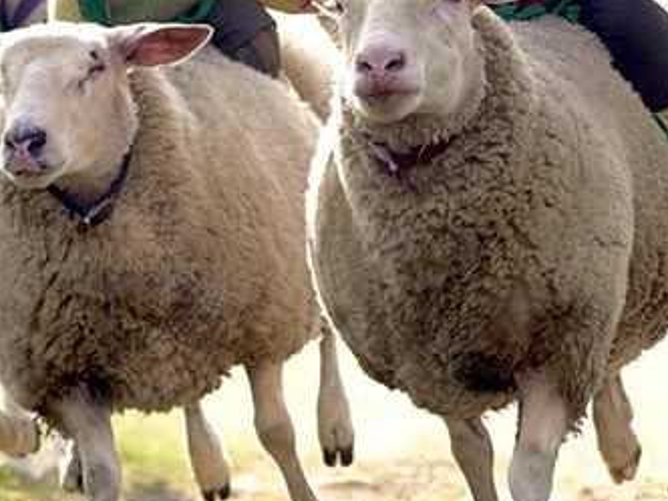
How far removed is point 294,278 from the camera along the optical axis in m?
12.9

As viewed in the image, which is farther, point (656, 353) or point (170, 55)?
point (656, 353)

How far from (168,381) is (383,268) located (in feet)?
4.08

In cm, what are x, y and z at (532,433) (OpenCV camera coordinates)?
(43, 40, 1088)

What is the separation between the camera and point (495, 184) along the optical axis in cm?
1097

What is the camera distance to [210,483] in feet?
44.0

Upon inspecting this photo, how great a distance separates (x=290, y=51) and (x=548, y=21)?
2.46m

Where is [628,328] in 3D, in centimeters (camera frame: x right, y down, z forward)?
(71, 19, 1201)

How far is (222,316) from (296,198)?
2.67ft

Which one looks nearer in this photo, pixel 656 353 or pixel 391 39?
pixel 391 39

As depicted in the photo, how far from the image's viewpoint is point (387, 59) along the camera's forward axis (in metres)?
10.4

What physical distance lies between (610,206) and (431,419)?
7.90 metres

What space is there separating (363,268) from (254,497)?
197 inches

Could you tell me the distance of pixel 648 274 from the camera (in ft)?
38.9

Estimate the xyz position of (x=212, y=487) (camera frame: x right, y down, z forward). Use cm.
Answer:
(-33, 64, 1341)

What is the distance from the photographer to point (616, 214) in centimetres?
1128

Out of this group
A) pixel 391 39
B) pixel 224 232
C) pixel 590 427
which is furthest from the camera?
pixel 590 427

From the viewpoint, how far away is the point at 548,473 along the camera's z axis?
35.4 ft

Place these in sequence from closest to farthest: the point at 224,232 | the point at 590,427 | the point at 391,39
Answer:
1. the point at 391,39
2. the point at 224,232
3. the point at 590,427

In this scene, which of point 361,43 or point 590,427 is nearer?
point 361,43

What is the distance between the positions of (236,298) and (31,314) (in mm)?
569

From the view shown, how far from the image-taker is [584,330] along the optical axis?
1102 centimetres

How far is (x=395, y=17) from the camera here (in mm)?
10637
